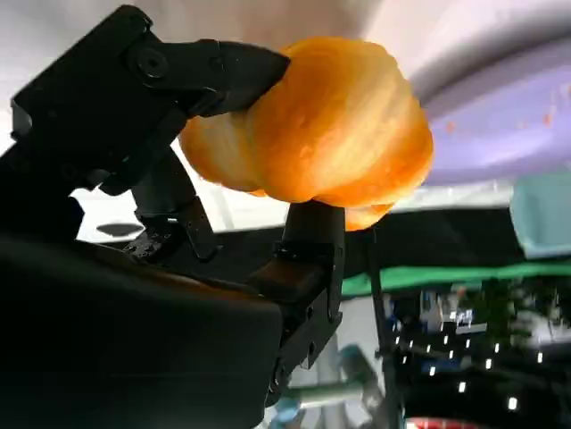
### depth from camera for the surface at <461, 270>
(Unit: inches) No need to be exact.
34 inches

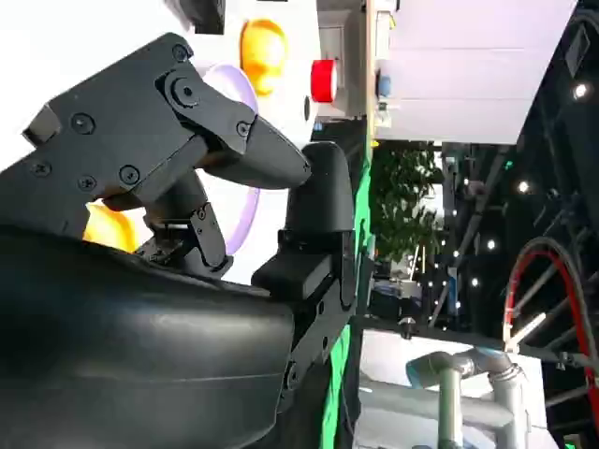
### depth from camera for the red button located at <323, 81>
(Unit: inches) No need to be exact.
33 inches

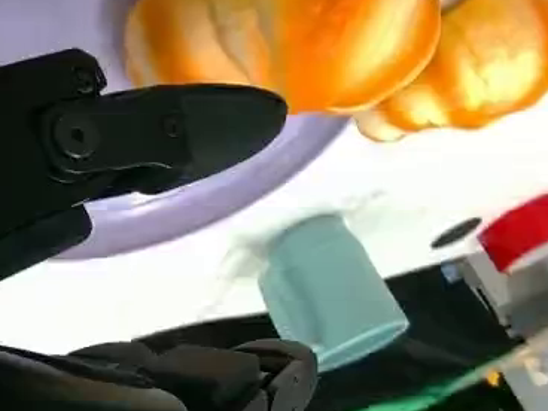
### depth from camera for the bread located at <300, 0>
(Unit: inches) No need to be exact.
7 inches

